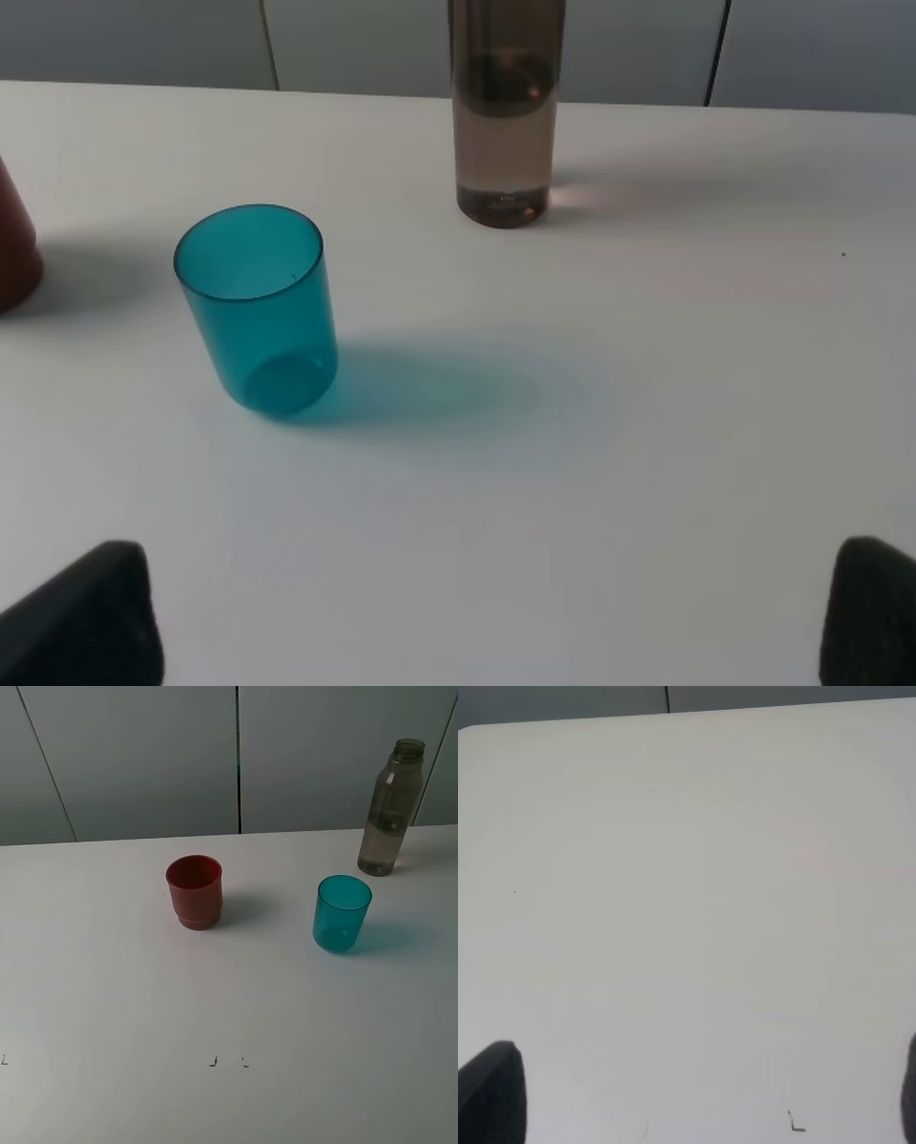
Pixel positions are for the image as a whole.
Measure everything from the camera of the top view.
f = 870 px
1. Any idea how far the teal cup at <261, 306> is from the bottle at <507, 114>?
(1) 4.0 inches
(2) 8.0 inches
2
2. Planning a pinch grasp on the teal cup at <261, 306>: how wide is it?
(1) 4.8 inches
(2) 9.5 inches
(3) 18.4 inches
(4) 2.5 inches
4
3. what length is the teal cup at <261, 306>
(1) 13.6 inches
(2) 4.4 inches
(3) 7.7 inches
2
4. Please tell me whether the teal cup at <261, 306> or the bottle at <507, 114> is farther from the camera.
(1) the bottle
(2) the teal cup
1
